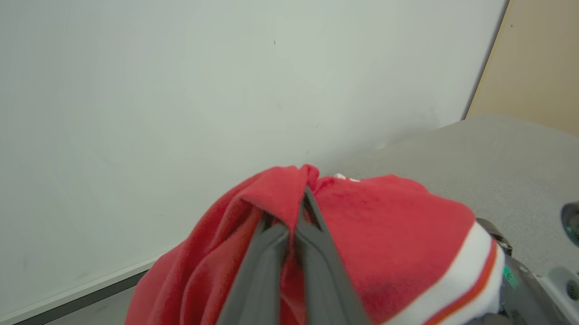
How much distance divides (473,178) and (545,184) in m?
0.172

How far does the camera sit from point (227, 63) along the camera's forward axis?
60.3 cm

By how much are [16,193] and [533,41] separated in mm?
1610

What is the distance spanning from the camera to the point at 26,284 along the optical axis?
0.508 meters

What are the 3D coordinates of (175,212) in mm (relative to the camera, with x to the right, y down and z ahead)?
(-298, 131, 670)

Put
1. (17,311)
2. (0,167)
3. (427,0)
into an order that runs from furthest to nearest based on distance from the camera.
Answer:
(427,0) > (17,311) > (0,167)

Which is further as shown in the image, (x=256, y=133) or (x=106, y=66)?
(x=256, y=133)

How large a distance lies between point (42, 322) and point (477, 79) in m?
2.034

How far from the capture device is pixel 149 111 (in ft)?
1.773

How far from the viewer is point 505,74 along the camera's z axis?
1.091 metres

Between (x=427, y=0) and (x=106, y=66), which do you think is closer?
(x=106, y=66)

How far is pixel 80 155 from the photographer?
1.615 ft

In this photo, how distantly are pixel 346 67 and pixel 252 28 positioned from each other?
0.354 metres

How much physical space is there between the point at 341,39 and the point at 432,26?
48.4 centimetres

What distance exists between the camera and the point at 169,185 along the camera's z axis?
63.3cm

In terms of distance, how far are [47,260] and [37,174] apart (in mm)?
205

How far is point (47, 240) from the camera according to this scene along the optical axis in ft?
1.664

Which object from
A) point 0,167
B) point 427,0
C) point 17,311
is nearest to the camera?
point 0,167

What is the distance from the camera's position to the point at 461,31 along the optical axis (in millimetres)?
1146

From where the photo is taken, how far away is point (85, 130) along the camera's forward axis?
48.2 centimetres

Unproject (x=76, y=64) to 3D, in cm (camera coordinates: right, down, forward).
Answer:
(-37.2, -17.2, 43.9)

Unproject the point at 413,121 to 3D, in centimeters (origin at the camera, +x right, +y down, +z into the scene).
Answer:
(58.7, -19.3, 123.8)

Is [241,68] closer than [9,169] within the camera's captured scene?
No
